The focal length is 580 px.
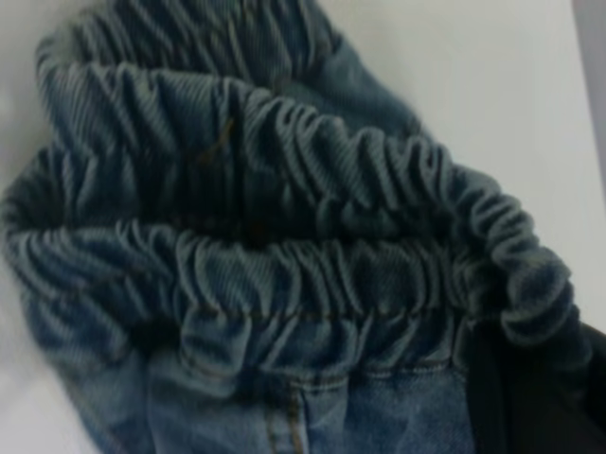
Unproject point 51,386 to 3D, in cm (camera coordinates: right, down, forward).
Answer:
(-11.4, 6.8, 25.9)

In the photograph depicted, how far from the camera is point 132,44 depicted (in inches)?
8.76

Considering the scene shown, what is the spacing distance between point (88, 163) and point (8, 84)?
53 millimetres

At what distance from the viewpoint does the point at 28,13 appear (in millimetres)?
232

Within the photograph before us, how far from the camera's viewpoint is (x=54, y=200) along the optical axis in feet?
0.70

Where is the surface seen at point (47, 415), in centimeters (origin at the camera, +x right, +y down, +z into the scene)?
(-11.6, 8.1, 26.0)

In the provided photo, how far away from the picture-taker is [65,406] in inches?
10.38

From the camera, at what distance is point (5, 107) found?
23.0 centimetres

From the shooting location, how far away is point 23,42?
23.2 centimetres

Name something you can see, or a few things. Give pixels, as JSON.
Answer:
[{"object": "gathered waistband", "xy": [285, 275]}]

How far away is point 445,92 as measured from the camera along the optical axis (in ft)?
1.09

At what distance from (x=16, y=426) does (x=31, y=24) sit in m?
0.17

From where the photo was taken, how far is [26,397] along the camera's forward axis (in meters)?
0.25
